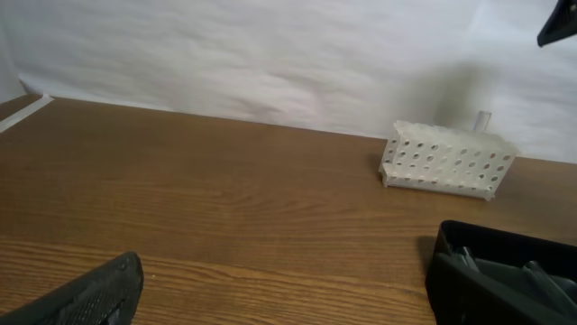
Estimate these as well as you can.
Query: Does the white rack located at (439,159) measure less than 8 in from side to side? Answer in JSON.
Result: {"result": true}
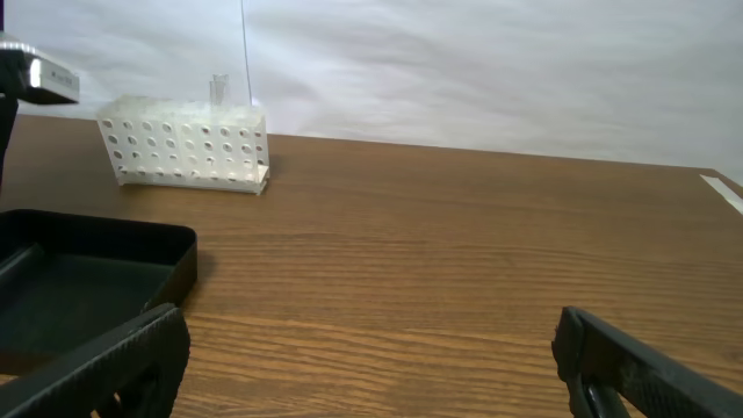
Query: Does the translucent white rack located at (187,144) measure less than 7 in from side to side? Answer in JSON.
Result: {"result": true}
